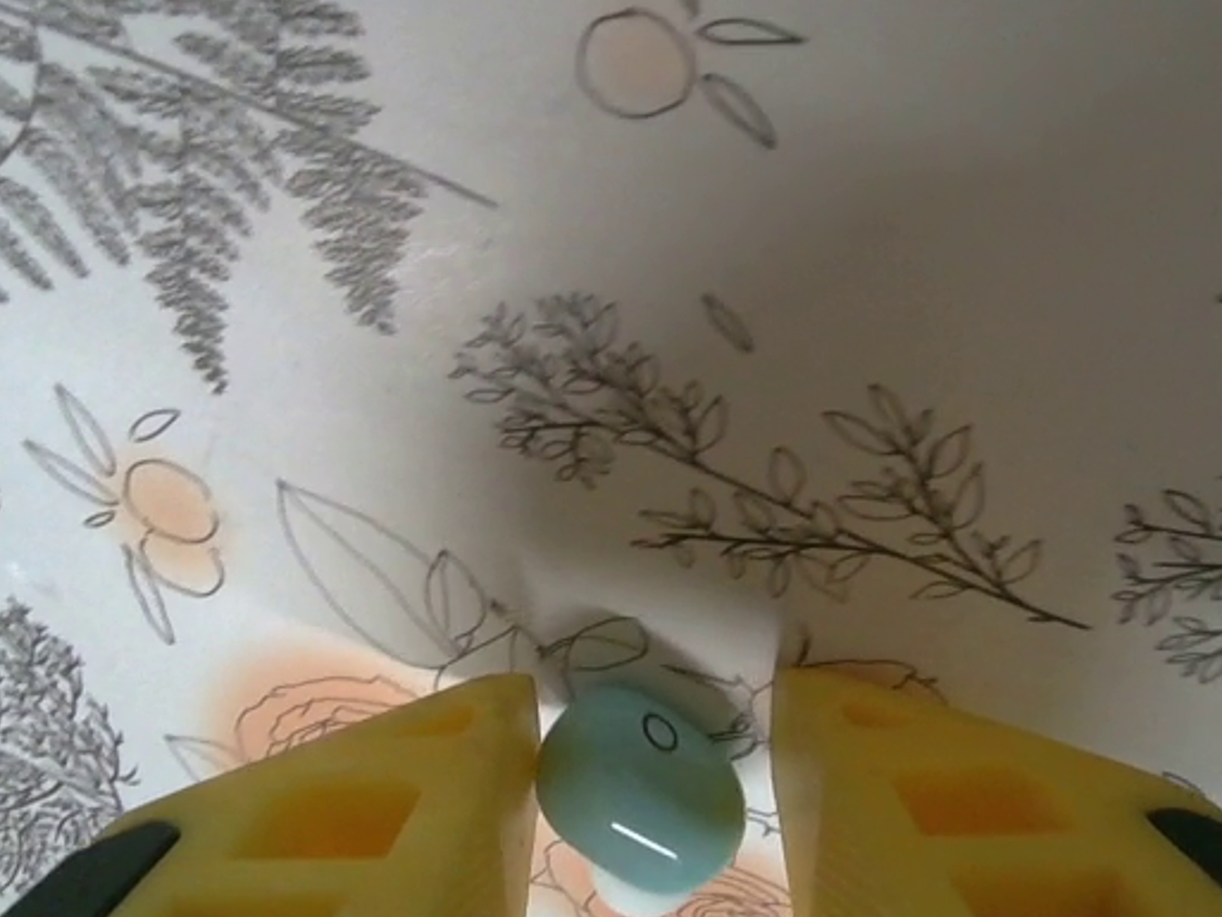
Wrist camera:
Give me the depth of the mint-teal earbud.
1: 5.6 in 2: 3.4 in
2: 3.4 in
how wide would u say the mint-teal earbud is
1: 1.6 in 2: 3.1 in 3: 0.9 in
3: 0.9 in
